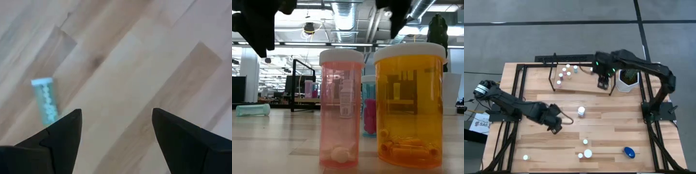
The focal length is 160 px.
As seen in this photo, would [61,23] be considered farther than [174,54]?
No

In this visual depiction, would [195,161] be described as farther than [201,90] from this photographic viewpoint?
No

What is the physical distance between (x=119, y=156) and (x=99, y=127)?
0.053 m

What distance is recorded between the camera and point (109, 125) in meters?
0.228

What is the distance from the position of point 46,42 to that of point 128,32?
0.382 ft

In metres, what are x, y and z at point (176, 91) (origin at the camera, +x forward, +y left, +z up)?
(0.236, -0.087, -0.006)

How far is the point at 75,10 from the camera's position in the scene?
0.700 feet

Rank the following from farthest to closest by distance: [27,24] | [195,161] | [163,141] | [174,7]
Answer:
[174,7] > [27,24] > [163,141] > [195,161]

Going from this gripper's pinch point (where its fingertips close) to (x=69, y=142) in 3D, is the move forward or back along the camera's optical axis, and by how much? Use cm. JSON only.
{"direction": "back", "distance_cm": 3.3}

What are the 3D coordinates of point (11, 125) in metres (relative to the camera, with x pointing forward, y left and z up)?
(0.213, 0.151, -0.056)

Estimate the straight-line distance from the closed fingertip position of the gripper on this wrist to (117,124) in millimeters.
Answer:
124

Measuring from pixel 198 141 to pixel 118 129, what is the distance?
17.3cm

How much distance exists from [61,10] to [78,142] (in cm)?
19.1

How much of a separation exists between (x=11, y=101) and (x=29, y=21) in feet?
0.380

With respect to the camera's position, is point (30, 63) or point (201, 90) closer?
point (30, 63)

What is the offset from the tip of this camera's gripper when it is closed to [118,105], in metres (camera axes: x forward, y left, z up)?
(0.118, -0.003, -0.007)

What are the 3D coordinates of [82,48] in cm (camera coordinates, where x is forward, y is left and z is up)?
(21.7, 4.8, 5.5)

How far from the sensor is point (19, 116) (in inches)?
8.40

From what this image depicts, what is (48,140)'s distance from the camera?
6.1 centimetres

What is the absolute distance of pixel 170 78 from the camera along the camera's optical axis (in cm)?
23.4

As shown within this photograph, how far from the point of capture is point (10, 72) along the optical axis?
20.8 centimetres

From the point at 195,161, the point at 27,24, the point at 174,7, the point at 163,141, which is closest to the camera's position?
the point at 195,161

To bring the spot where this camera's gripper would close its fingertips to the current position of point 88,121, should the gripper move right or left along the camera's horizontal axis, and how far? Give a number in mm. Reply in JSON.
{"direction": "left", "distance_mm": 40}

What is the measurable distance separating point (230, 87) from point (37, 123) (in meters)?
0.288

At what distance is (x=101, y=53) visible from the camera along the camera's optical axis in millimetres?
221

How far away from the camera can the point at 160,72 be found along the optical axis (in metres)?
0.232

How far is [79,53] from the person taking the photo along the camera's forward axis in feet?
0.714
